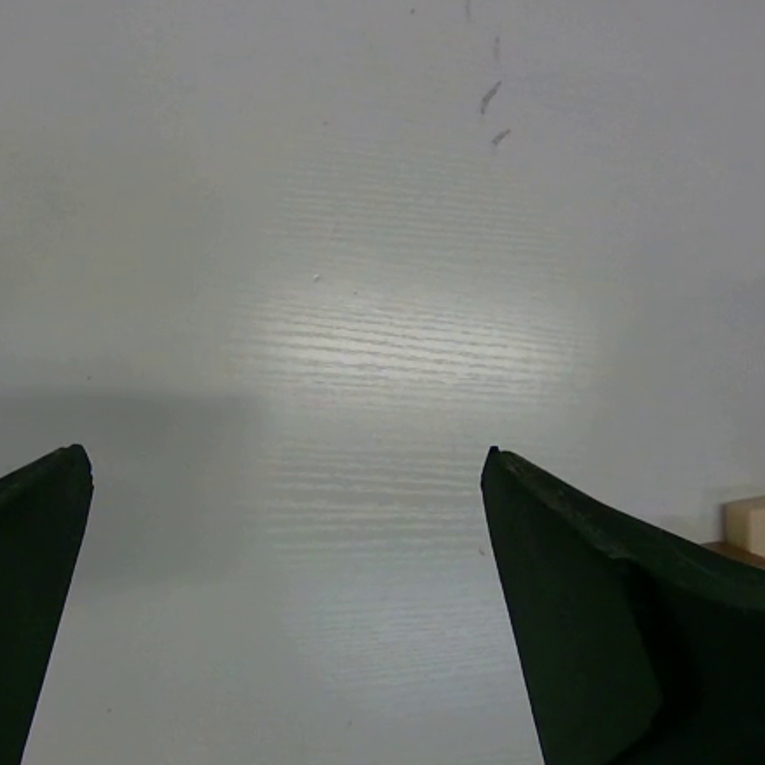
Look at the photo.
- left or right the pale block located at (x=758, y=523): right
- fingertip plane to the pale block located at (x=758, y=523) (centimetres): 7.1
